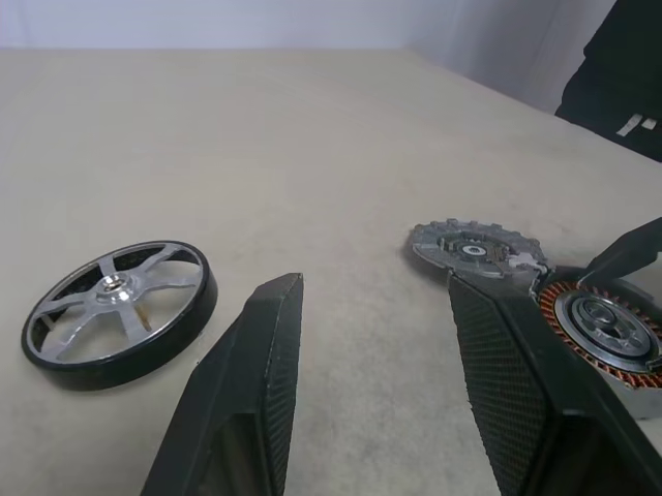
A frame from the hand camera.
how far away is the surface at column 493, row 333 from the camera in this shot
(A) 0.07 m
(B) 0.12 m
(A) 0.07 m
What's the range from the camera to the spoked rotor near column 121, row 313?
(A) 0.18 m
(B) 0.39 m
(C) 0.26 m
(A) 0.18 m
Which of the two, the surface at column 93, row 426 or the surface at column 422, row 375, is further from the camera?
(A) the surface at column 93, row 426
(B) the surface at column 422, row 375
(B) the surface at column 422, row 375
Give me the range from the camera to the surface at column 138, row 347.
(A) 0.16 m
(B) 0.08 m
(A) 0.16 m
Need to know the nearer one: the surface at column 400, row 57 or the surface at column 638, row 368.
(A) the surface at column 400, row 57
(B) the surface at column 638, row 368
(B) the surface at column 638, row 368
Can you estimate how far the surface at column 399, row 26 is from the spoked rotor near column 121, row 313?
(A) 0.39 m
(B) 0.85 m
(B) 0.85 m
How far apart are the surface at column 422, row 375 and the surface at column 138, row 347 in real space, point to point?
(A) 0.13 m
(B) 0.09 m
(A) 0.13 m
